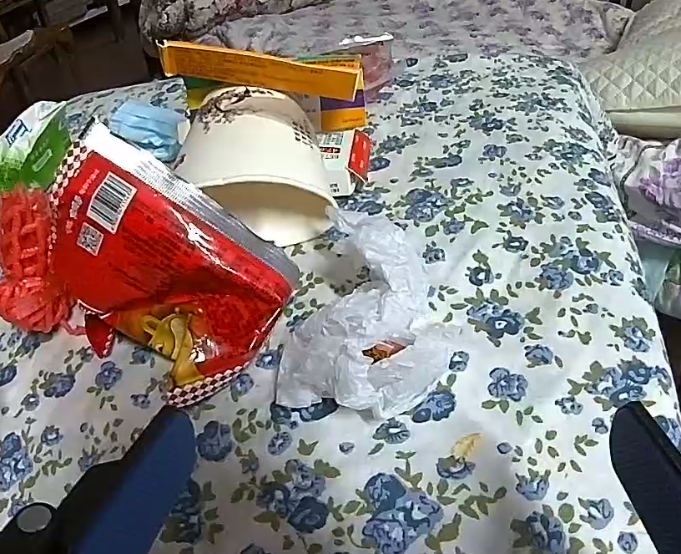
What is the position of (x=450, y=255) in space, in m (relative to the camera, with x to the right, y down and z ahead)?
(0.050, -0.010, 0.231)

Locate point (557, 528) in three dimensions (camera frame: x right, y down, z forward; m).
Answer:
(0.066, 0.080, 0.137)

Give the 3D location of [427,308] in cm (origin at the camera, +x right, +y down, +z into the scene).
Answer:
(3.6, 1.3, 21.0)

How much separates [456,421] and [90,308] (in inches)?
6.03

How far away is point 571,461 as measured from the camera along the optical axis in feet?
0.501

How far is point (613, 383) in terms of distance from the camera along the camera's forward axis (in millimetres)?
170

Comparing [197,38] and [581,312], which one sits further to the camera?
[197,38]

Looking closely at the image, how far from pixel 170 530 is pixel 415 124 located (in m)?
0.274

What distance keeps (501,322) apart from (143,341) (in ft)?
0.483

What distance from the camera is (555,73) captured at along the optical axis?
1.184ft

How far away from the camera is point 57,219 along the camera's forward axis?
18.1cm

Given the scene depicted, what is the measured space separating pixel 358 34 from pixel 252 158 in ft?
3.001

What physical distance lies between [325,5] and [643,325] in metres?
1.337

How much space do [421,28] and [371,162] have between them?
888mm

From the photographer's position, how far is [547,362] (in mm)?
182

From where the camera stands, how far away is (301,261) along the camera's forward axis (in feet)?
0.800

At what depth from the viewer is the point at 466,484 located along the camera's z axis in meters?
0.154

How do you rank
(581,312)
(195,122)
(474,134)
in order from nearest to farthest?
(581,312), (195,122), (474,134)

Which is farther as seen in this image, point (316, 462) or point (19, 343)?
point (19, 343)

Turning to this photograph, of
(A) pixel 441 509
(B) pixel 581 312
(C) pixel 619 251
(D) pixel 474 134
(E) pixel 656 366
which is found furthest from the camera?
(D) pixel 474 134

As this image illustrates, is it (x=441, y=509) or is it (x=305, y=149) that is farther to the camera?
(x=305, y=149)

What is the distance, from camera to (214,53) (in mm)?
238

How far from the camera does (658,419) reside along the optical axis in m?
0.157
